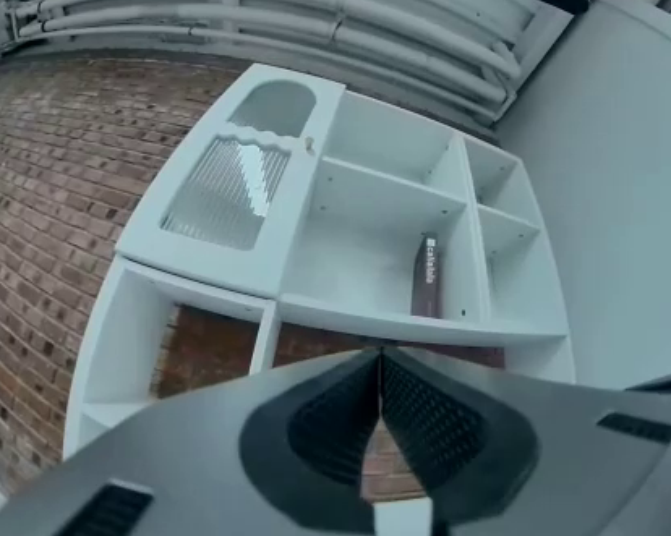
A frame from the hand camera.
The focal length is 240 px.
[INFO] point (308, 314) or point (355, 97) farther away: point (355, 97)
[INFO] point (568, 303) depth (from camera) (mm): 730
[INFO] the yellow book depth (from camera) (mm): not visible
[INFO] real distance point (470, 65) to the book at (428, 279) (mm): 1541
